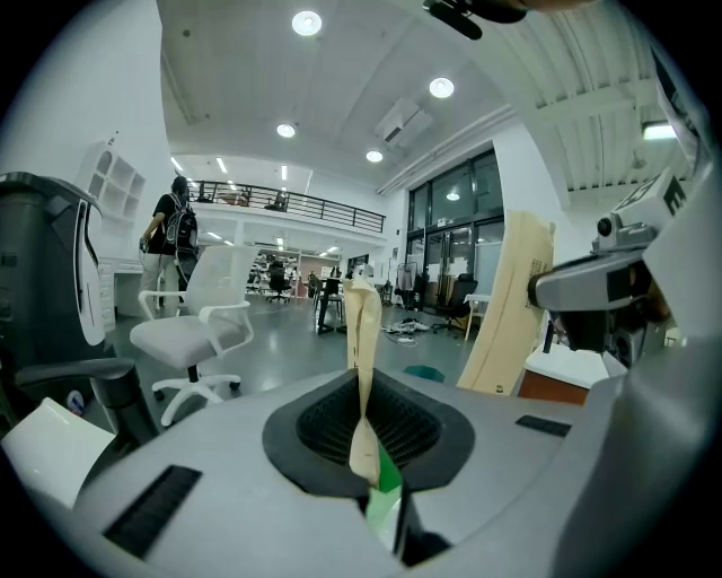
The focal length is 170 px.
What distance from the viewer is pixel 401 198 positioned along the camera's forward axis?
5.921 meters

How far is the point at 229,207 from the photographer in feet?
13.152

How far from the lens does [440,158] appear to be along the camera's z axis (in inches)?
163.40

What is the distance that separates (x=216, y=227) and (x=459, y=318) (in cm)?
720.0

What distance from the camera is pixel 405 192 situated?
5809 millimetres

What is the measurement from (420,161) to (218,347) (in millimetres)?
6289

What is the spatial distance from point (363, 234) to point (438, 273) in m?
3.029

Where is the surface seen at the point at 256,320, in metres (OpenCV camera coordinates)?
(-1.779, 0.542, 2.603)

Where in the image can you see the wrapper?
(363, 338)

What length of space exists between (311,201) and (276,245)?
2415 millimetres

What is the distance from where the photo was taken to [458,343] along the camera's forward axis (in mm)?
2352

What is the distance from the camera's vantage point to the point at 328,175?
5.717m

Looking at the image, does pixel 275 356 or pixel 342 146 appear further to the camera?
pixel 342 146

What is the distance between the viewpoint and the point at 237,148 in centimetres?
387.9

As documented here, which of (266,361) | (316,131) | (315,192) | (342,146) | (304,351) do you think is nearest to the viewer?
(266,361)

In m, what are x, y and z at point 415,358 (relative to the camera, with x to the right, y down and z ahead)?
(0.612, 0.800, 1.811)

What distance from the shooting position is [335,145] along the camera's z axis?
15.493 feet

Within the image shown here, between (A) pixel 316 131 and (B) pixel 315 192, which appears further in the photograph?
(B) pixel 315 192
